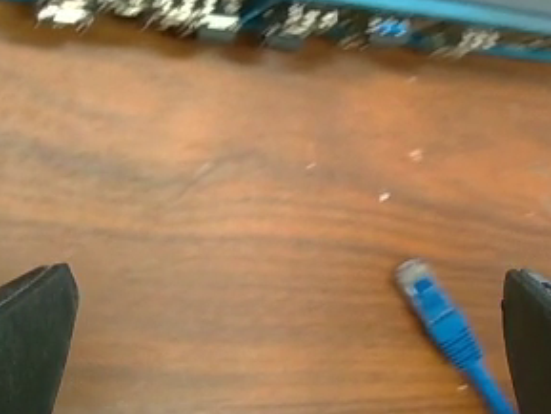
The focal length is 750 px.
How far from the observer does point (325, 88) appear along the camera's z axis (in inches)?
10.03

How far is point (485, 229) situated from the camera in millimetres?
286

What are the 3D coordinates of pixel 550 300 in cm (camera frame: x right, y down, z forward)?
(4.6, 1.6, 12.3)

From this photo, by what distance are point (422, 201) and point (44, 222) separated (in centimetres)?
13.4

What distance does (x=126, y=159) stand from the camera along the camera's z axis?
219 millimetres

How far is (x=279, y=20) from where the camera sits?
0.710 feet

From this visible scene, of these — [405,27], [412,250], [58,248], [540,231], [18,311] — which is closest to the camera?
[18,311]

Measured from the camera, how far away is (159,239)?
0.728 ft

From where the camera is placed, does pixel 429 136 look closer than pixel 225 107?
No

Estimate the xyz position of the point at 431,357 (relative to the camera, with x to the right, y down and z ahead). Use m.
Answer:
(0.057, 0.054, 0.268)

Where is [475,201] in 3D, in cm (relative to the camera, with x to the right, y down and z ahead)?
(7.8, -0.2, 28.5)

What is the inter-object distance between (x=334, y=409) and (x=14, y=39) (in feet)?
0.492

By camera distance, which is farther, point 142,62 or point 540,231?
point 540,231

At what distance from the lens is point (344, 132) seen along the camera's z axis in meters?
0.257

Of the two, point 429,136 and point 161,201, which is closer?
point 161,201

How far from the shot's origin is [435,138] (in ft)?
0.911

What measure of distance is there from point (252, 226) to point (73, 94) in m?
0.067

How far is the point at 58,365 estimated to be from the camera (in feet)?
0.475

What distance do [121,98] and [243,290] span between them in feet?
0.226

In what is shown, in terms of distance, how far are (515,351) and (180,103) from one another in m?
0.130

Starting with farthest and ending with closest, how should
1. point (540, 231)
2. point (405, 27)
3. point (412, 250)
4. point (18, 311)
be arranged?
1. point (540, 231)
2. point (412, 250)
3. point (405, 27)
4. point (18, 311)

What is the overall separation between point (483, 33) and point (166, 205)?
0.391 ft

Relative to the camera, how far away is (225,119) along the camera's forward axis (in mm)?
236
